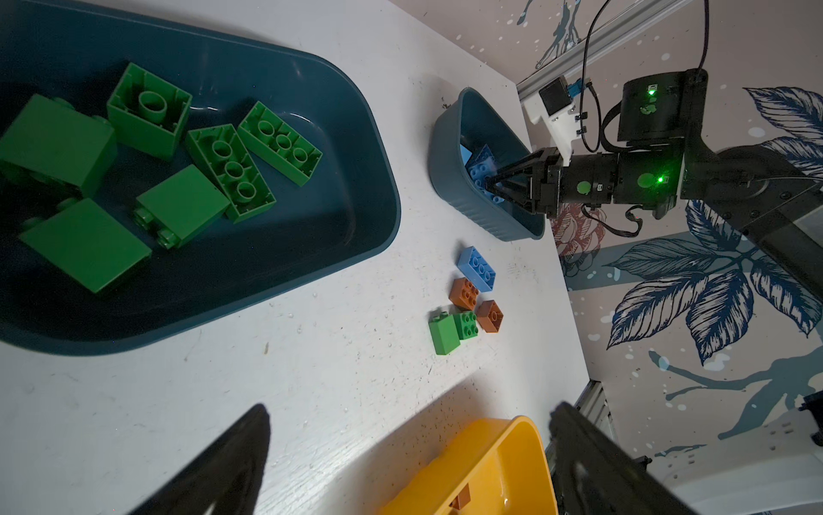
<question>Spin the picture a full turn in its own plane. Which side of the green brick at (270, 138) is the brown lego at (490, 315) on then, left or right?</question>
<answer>Right.</answer>
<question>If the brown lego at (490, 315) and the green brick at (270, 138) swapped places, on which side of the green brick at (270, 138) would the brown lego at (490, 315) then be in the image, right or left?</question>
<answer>Left.</answer>
